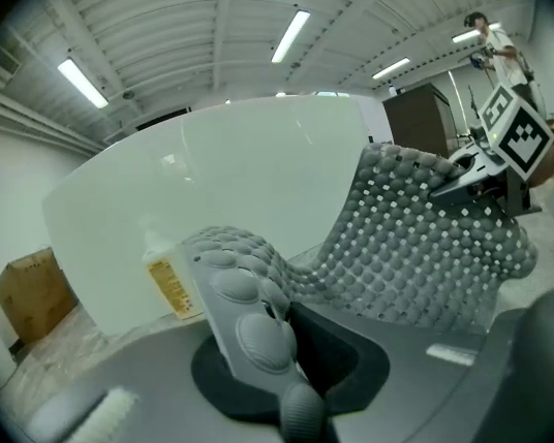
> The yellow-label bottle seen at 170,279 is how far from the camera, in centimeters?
36.0 centimeters
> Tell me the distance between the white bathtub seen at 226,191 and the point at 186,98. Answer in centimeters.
365.3 centimeters
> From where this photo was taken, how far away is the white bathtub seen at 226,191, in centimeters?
45.1 centimeters
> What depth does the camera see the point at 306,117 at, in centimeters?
49.4 centimeters
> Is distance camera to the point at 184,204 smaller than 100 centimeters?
yep
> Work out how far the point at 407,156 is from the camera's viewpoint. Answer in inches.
7.2 inches
